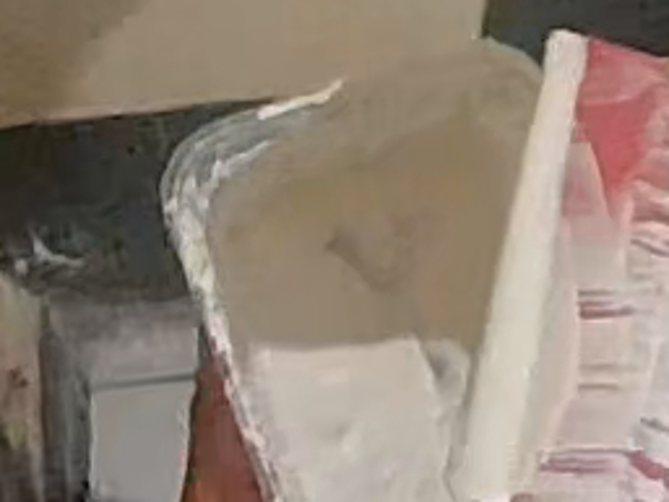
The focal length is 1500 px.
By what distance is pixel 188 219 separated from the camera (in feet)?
1.42

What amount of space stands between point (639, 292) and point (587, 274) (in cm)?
1.4

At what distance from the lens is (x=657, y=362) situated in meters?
0.37

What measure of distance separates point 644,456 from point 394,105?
0.479ft

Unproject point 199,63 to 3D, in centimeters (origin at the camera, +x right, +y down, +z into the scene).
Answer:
(-8.3, -11.6, 93.0)

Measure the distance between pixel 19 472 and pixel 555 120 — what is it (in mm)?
928

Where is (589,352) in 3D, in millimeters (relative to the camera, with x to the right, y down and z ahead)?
(63, 25, 370)

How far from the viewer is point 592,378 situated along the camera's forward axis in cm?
36.9

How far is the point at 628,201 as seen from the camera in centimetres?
38.1

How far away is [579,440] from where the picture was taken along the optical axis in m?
0.36

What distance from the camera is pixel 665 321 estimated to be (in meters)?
0.37

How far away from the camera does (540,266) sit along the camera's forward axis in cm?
37.3

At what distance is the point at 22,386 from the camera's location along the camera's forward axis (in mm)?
1264

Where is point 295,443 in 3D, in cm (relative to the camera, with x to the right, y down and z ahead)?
(-1.1, 5.8, 45.0)

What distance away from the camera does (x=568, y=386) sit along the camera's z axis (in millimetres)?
367
